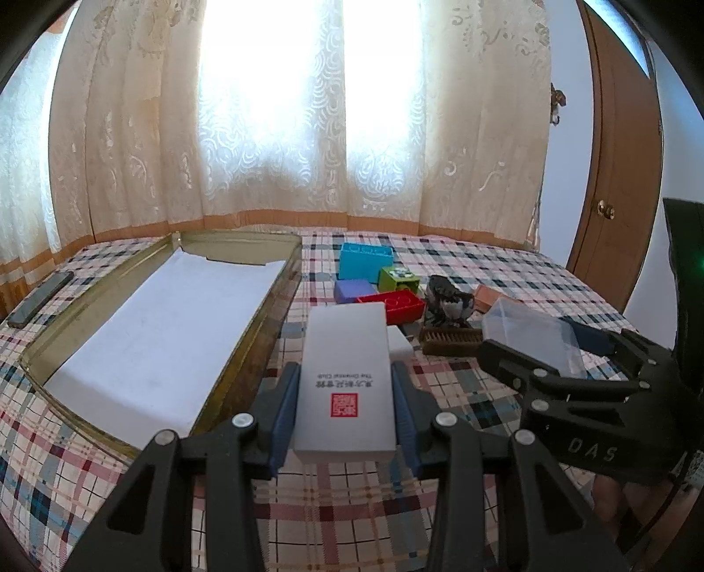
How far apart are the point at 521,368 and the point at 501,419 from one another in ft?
0.300

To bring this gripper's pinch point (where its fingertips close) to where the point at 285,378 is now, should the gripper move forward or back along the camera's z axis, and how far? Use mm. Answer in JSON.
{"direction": "back", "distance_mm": 26}

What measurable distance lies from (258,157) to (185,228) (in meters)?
0.199

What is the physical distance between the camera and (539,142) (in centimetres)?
40.7

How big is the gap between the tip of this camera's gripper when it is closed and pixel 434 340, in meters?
0.126

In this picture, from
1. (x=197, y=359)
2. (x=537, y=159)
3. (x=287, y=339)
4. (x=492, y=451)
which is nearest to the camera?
(x=492, y=451)

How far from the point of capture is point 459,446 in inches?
2.51

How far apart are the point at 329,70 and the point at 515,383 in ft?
1.575

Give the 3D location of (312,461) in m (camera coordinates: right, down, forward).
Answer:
(-0.013, 0.068, 0.099)

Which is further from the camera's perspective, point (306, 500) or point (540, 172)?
point (540, 172)

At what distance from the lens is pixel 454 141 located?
422mm

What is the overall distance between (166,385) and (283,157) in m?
0.420

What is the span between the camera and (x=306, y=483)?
0.125m

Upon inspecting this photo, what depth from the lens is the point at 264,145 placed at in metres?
0.426

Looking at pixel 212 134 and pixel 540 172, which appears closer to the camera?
pixel 212 134

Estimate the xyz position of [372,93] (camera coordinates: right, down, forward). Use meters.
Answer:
(0.049, -0.358, 0.359)

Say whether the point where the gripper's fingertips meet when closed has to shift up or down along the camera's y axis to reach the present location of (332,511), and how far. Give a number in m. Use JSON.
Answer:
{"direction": "down", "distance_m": 0.077}

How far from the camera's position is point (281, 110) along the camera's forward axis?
37.8 cm

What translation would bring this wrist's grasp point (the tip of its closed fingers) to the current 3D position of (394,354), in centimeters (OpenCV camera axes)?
(3.9, 0.6, 7.0)

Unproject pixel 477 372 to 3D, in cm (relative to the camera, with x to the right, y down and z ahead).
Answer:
(11.7, 6.3, 21.1)

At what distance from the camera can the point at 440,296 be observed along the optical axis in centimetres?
24.7

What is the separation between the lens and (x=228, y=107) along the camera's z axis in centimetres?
34.2

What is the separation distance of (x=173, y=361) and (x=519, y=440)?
226mm

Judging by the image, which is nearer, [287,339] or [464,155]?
[287,339]

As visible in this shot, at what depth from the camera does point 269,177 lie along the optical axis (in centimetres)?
45.5

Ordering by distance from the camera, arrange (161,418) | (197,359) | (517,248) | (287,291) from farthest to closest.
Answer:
(517,248), (287,291), (197,359), (161,418)

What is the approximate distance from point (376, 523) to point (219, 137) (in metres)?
0.530
